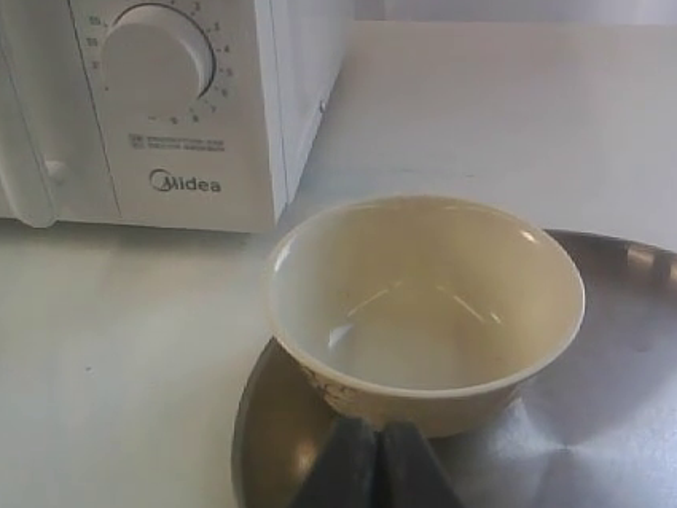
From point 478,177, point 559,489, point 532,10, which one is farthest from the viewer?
point 532,10

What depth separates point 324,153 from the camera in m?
0.531

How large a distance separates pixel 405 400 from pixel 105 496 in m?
0.127

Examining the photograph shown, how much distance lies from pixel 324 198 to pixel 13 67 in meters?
0.191

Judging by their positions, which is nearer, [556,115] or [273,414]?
[273,414]

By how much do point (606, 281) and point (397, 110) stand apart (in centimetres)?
24.4

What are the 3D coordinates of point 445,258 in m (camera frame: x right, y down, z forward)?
(0.050, 0.002, 0.367)

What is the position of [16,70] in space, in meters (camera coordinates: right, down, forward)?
(-0.144, -0.082, 0.364)

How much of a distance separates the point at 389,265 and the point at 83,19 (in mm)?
176

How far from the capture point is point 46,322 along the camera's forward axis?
398mm

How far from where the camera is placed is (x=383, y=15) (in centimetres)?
80.1

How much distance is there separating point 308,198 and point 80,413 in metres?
0.198

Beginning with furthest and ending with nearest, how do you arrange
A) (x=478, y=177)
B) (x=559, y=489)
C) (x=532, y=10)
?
(x=532, y=10)
(x=478, y=177)
(x=559, y=489)

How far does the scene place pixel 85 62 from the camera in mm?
375

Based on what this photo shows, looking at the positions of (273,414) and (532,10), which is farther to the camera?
(532,10)

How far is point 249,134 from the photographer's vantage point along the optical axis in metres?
0.385

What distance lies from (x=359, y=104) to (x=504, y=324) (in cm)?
28.9

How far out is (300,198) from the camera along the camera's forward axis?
48.7 cm

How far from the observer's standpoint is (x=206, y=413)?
13.47 inches

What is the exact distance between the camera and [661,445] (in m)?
0.308

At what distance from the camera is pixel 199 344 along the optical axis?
1.241 feet

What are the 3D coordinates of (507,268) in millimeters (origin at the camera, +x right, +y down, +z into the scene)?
(76, 6, 348)

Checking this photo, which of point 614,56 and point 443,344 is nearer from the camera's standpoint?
point 443,344
